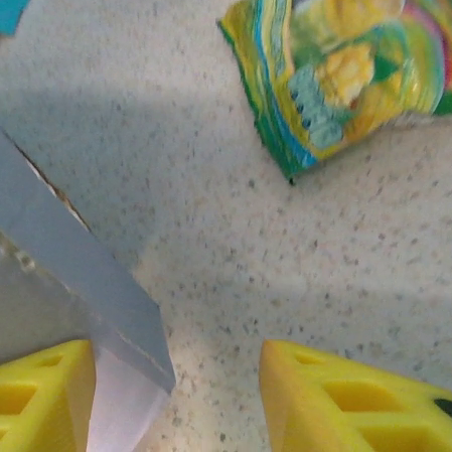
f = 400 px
Prompt: Need the left-right offset of the packet at column 344, row 51 wrt the fingertips.
Response: 2.7 inches right.

Prompt: need the TCP aimed at the packet at column 344, row 51, camera frame up or down?
Response: Up.

Prompt: Along the approach direction, how far is the packet at column 344, row 51 past the fingertips?
Response: 4.1 inches.

